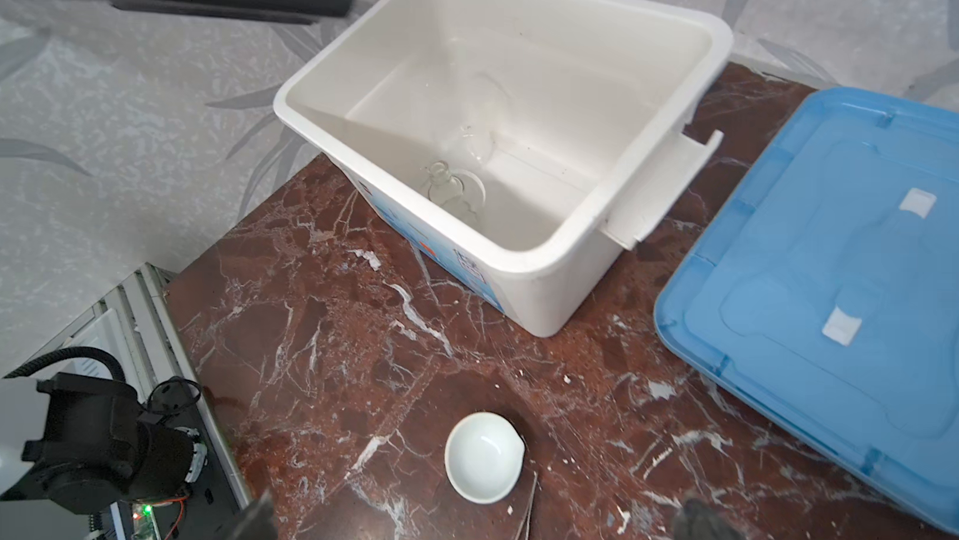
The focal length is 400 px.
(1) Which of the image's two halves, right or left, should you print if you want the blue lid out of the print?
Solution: Left.
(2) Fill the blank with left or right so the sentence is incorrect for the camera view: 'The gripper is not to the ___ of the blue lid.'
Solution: Left.
